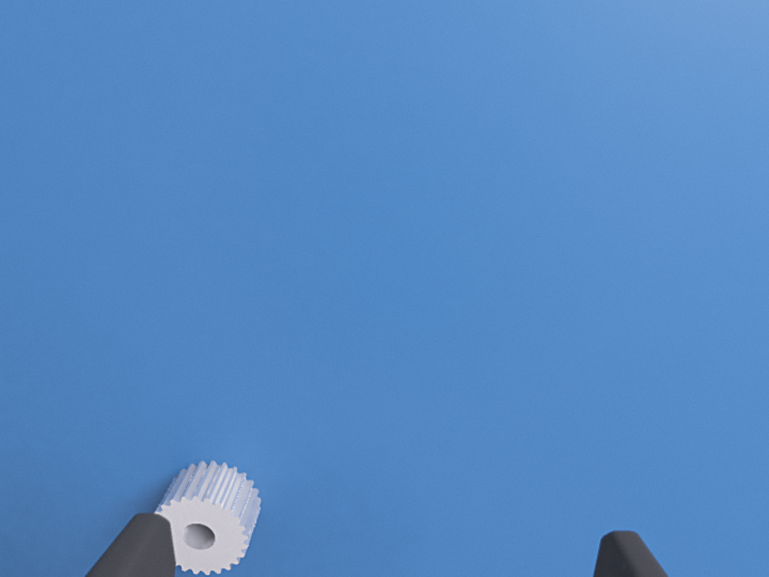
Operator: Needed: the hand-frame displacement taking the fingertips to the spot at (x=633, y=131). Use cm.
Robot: 4.9 centimeters to the right, 5.4 centimeters up, 5.5 centimeters forward
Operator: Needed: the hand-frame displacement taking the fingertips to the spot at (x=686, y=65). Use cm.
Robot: 5.7 centimeters to the right, 6.6 centimeters up, 5.6 centimeters forward
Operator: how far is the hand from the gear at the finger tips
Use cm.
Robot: 6.5 centimeters
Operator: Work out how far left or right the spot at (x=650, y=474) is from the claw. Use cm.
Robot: 6.5 centimeters to the right
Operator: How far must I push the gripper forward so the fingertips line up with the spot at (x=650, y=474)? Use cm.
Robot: 5.3 centimeters
